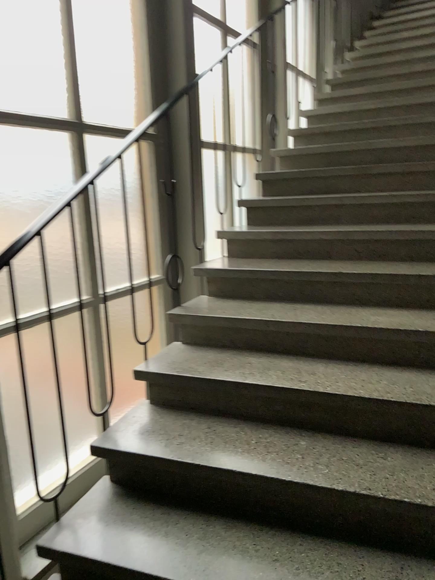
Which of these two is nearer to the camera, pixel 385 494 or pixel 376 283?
pixel 385 494

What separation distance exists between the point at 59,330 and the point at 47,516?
84 centimetres

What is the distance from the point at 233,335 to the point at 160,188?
1088mm

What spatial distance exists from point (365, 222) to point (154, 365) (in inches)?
57.9

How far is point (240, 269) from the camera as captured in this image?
243 centimetres

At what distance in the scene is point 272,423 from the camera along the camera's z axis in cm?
179

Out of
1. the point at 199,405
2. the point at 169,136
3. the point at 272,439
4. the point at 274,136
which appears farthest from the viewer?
the point at 274,136

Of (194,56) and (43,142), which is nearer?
(43,142)

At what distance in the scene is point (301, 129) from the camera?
3725 millimetres

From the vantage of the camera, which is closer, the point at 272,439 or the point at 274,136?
the point at 272,439

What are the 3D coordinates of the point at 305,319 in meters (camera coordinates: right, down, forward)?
(0.38, 0.15, 2.04)

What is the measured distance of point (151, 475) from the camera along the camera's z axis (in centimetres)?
166

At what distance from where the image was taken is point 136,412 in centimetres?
194

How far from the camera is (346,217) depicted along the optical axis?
2797 millimetres

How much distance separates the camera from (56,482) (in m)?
2.12

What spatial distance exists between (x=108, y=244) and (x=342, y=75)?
3391 millimetres

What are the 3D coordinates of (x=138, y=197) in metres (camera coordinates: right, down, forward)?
(-0.41, -0.46, 2.55)

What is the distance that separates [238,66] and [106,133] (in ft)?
5.43

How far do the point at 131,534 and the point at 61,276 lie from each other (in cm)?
114

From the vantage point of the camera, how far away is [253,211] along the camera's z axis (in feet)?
10.3

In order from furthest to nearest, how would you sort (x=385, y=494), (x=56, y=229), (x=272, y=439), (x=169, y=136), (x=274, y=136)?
(x=274, y=136) > (x=169, y=136) > (x=56, y=229) > (x=272, y=439) > (x=385, y=494)

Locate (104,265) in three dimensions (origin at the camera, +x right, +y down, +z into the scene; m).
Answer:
(-0.54, -0.09, 2.33)

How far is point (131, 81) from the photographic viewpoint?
8.54 feet
